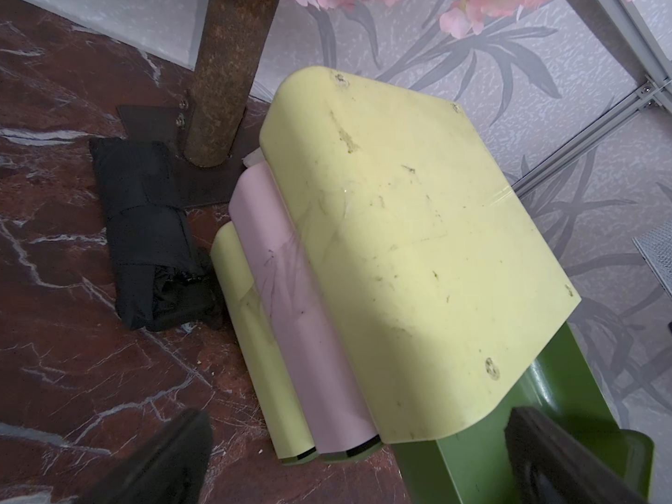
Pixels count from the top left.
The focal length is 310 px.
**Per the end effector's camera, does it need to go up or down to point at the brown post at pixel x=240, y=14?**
Up.

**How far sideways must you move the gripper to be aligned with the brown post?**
Left by 9.5 cm.

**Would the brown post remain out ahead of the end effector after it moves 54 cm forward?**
No.

